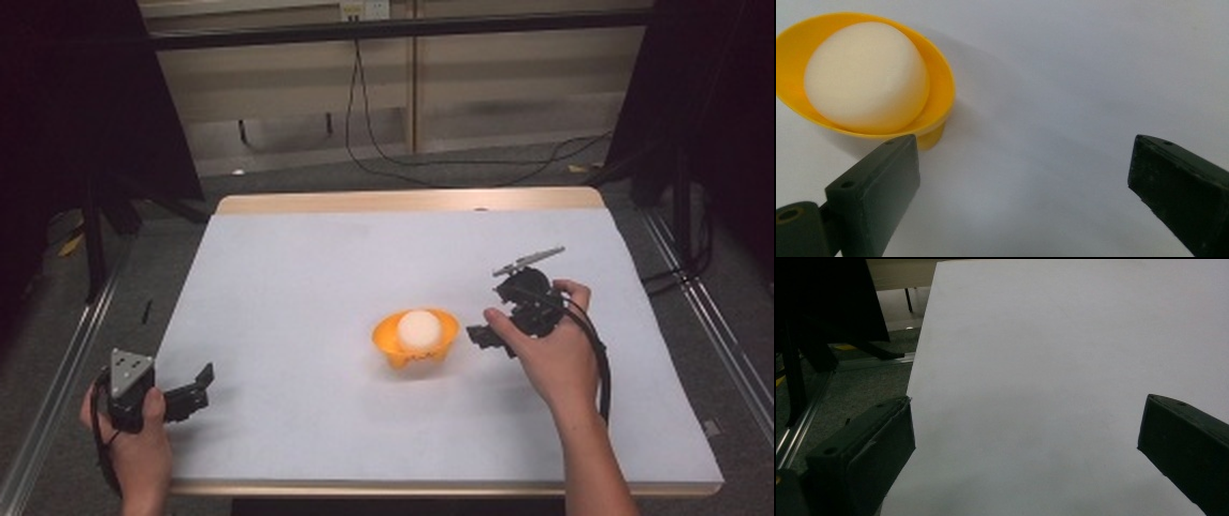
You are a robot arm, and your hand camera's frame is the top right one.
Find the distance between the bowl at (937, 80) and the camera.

Looks like 0.144 m.

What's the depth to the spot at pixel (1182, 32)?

Approximately 0.193 m.

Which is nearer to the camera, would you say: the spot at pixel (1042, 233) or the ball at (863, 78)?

The ball at (863, 78) is nearer.

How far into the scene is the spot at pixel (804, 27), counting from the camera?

0.155 m or so.

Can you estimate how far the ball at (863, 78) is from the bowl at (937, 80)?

I get 0.039 m.

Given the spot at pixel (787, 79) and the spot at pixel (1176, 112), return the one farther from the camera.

The spot at pixel (1176, 112) is the more distant one.

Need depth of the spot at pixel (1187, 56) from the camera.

I'd estimate 0.187 m.

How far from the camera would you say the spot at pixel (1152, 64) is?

Somewhere near 0.187 m.

